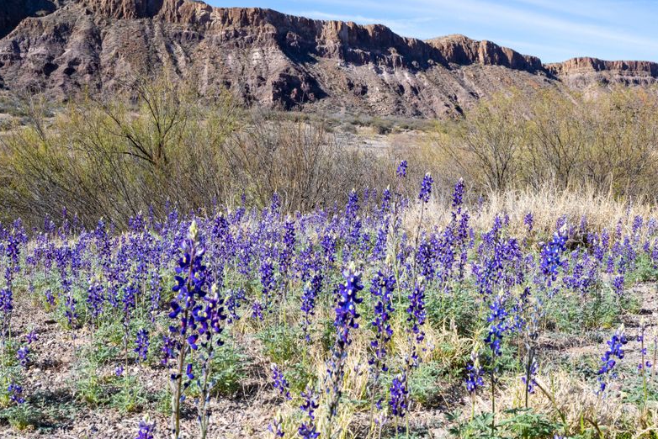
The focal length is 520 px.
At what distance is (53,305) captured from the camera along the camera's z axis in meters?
6.02

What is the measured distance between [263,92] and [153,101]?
187 ft

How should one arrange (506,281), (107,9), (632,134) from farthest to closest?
(107,9)
(632,134)
(506,281)

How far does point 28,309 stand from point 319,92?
70.4 metres

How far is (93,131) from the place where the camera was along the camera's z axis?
12.2 m

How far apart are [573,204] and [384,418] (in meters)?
8.84

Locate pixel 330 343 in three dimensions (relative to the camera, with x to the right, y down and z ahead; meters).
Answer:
(0.01, 1.12, 4.69)

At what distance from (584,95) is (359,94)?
63967 mm

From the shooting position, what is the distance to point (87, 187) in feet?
40.1

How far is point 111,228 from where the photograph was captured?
11.5 meters

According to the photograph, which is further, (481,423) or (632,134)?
(632,134)

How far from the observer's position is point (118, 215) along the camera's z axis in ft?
39.3

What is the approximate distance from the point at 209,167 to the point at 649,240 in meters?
8.55

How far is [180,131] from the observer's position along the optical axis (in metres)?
12.7

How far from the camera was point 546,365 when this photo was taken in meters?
4.35

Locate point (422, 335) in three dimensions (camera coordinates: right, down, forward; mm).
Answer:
(568, 704, 3197)

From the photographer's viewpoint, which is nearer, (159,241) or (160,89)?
(159,241)

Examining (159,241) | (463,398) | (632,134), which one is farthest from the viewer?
(632,134)

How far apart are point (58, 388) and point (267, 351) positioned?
5.65 feet

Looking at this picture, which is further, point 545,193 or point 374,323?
point 545,193

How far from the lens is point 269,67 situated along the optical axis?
241ft

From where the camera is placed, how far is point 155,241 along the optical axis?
7.39 meters

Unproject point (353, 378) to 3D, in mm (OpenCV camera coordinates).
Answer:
(188, 1234, 4044)
